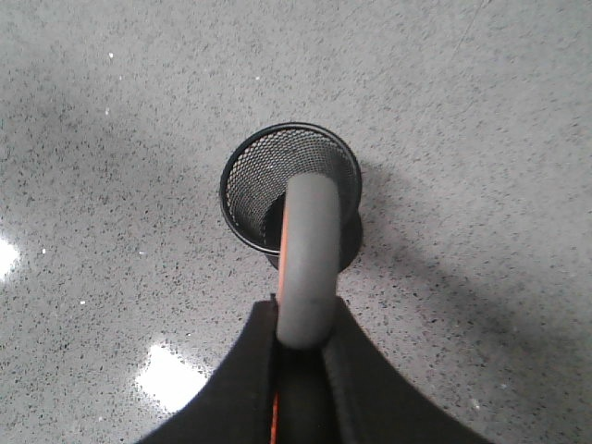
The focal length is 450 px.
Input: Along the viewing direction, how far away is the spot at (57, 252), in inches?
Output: From where the picture was taken, the spot at (57, 252) is about 16 in away.
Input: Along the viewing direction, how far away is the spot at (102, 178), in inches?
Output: From where the picture was taken, the spot at (102, 178) is about 16 in away.
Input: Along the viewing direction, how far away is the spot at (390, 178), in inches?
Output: From where the picture was taken, the spot at (390, 178) is about 15 in away.
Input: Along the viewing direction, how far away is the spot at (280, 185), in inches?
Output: From where the picture was taken, the spot at (280, 185) is about 14 in away.
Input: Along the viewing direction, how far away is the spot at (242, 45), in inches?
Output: From where the picture was taken, the spot at (242, 45) is about 18 in away.
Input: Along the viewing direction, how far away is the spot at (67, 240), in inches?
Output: From where the picture was taken, the spot at (67, 240) is about 16 in away.
